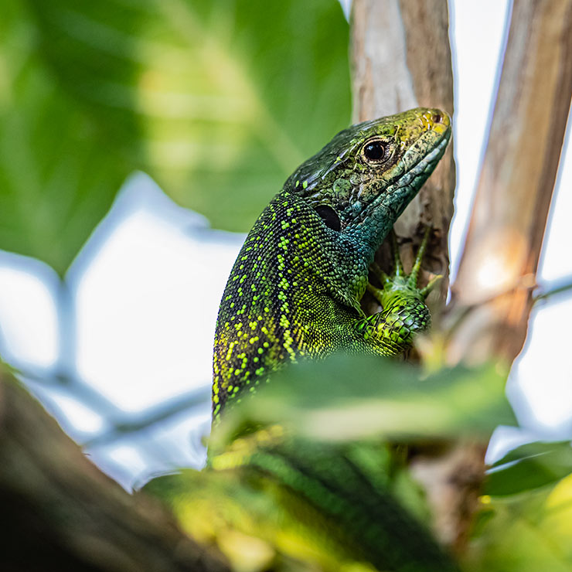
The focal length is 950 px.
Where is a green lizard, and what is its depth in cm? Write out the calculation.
Pixel: (328, 257)
Edges: (217, 414), (426, 110)
Span in pixels = sqrt((426 - 217)**2 + (414 - 110)**2) = 369 px
Real span ~ 5.7 cm
Depth = focal length * real span / span in pixels = 950 * 5.7 / 369 = 14.7 cm
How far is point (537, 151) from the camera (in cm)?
12.4
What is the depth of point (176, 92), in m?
0.139
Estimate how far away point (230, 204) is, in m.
0.146
